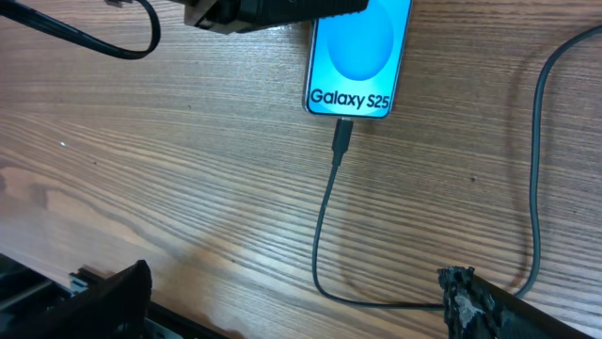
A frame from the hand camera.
**If I'm looking through this camera, how far away is the surface at (582, 151)? Reply in plain English.**
7.5 inches.

**From the camera's viewpoint, is the surface at (289, 203) closer in than the surface at (405, 71)?**
No

**Please compute the straight-line distance between the surface at (353, 297) and the surface at (289, 203). Reply in plain English.**
Looks like 4.1 inches.

**Depth reading at the surface at (221, 93)? Reply in plain English.**
About 11.4 inches from the camera.

